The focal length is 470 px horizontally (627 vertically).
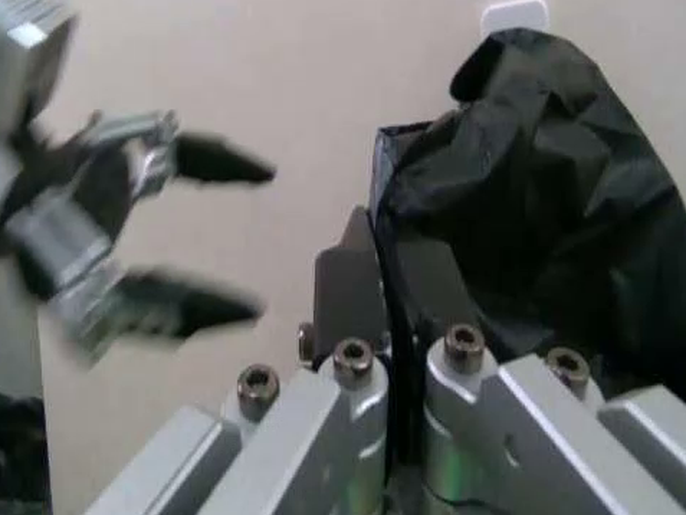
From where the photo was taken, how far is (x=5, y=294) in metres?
0.874

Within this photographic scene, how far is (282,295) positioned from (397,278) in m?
0.376

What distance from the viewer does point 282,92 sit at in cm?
45.3

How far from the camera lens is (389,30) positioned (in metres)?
0.411

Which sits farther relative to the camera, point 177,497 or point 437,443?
point 437,443

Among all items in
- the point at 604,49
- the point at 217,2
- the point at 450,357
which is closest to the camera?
the point at 450,357

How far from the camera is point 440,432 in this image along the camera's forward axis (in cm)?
8.7

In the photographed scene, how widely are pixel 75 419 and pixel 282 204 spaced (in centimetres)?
37.3

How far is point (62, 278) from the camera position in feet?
0.713

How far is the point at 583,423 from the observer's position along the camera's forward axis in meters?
0.069

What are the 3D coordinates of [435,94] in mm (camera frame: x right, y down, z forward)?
(79, -106, 402)

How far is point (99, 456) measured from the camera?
593 millimetres

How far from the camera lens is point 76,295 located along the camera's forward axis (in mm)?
217

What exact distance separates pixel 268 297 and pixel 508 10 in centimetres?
29.7

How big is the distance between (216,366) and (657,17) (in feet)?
1.530

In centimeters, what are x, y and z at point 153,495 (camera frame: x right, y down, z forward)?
(-2.6, 2.4, 6.4)

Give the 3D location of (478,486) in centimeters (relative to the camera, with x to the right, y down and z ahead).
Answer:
(2.5, 3.1, 8.8)

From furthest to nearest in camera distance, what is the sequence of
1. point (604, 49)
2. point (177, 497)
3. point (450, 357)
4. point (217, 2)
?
point (217, 2) → point (604, 49) → point (450, 357) → point (177, 497)

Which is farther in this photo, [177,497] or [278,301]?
[278,301]

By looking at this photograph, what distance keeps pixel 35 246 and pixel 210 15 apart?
0.314 m

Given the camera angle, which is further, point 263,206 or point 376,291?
point 263,206

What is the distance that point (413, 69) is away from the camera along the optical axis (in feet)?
1.334
